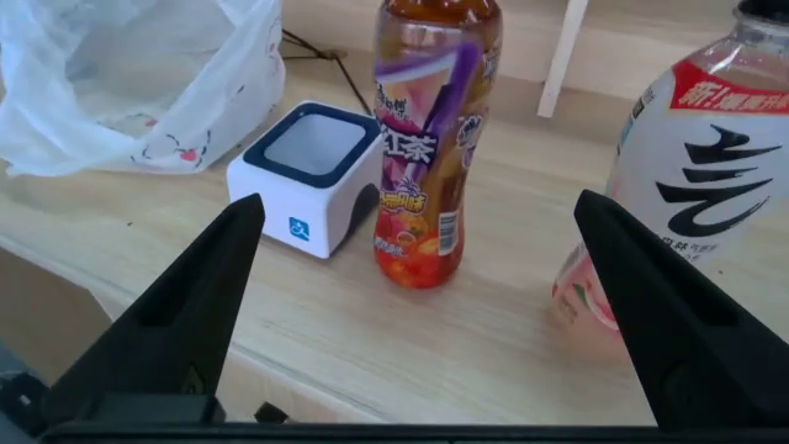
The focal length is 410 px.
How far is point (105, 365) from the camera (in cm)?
6.6
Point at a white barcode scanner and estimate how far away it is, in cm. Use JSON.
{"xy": [308, 181], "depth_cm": 29.9}
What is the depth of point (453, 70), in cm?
18.4
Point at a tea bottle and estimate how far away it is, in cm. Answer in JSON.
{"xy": [430, 136], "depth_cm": 20.6}
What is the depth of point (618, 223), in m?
0.107
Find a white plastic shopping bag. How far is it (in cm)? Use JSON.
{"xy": [136, 74], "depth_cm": 57.1}
